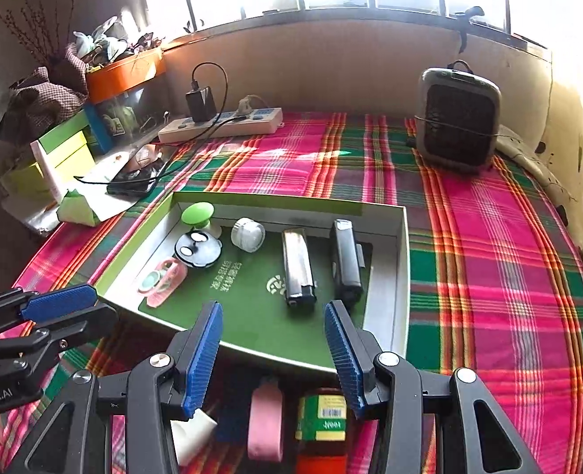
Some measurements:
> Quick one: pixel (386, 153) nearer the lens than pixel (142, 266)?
No
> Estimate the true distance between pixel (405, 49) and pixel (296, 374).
0.543m
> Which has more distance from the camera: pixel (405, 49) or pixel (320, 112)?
Pixel (320, 112)
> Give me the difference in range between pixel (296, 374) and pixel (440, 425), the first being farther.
0.088m
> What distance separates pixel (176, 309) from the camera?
0.209m
